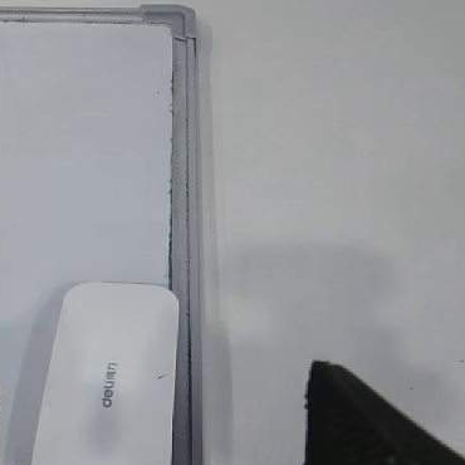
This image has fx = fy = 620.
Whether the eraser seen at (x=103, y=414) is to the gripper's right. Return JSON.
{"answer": false}

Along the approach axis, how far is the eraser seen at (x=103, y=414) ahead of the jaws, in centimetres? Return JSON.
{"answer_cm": 12.8}

